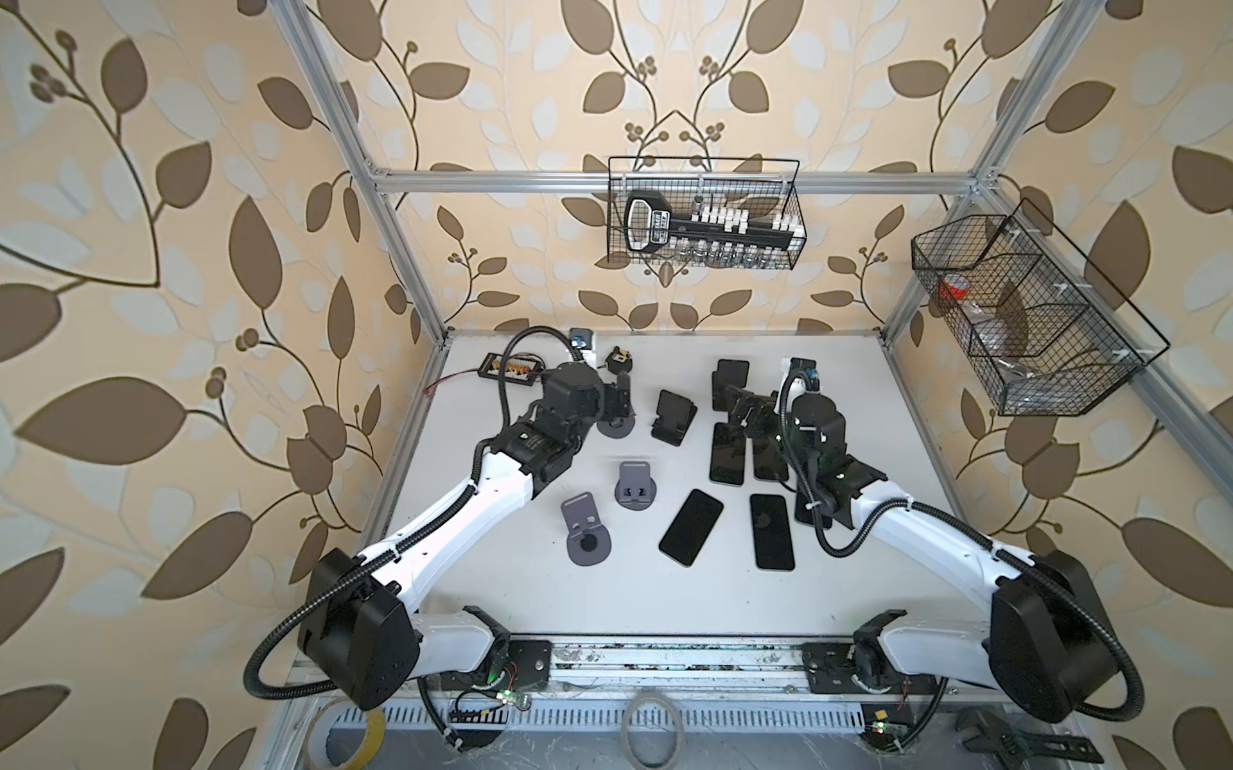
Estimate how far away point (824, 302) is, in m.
1.19
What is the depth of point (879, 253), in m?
1.08
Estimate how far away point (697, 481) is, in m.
0.97
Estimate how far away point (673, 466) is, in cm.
101.0
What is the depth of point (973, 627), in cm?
52.7
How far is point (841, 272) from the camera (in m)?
1.12
